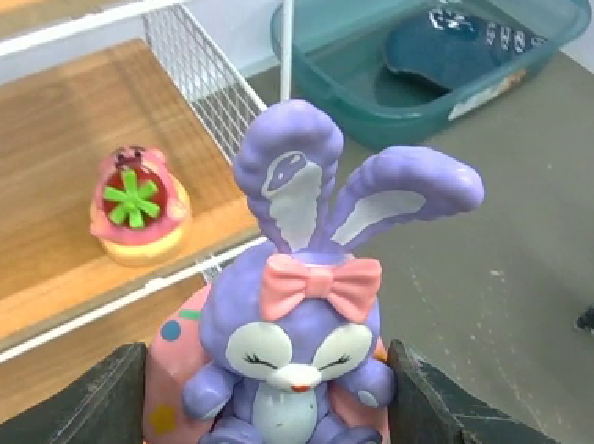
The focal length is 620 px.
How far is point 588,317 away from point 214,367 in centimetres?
42.4

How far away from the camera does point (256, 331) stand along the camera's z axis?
0.11 meters

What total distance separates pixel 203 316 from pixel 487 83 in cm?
64.3

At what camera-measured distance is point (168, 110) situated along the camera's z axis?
15.69 inches

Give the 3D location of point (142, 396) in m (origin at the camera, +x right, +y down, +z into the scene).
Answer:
(-0.034, 0.038, 0.129)

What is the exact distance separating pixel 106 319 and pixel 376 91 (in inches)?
17.50

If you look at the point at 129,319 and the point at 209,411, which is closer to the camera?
the point at 209,411

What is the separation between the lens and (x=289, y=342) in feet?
0.37

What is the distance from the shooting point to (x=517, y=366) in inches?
22.49

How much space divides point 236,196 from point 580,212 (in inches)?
18.81

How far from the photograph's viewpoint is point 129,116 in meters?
0.39

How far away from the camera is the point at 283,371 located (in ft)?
0.39

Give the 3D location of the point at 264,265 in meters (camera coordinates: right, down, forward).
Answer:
(-0.006, 0.008, 0.107)

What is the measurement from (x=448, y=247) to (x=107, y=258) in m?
0.42

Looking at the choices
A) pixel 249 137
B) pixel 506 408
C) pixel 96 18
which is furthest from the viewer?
pixel 506 408

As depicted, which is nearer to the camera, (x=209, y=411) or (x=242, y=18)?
(x=209, y=411)

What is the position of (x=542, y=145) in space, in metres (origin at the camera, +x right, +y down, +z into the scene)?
(0.289, -0.089, 0.750)

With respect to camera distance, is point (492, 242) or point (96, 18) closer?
point (96, 18)

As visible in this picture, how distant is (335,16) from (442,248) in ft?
1.18

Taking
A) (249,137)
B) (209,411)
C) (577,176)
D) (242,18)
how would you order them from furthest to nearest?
(242,18) > (577,176) > (209,411) > (249,137)

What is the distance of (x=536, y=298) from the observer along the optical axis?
0.62 meters

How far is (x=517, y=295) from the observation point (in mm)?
619

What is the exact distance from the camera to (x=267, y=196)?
97 mm
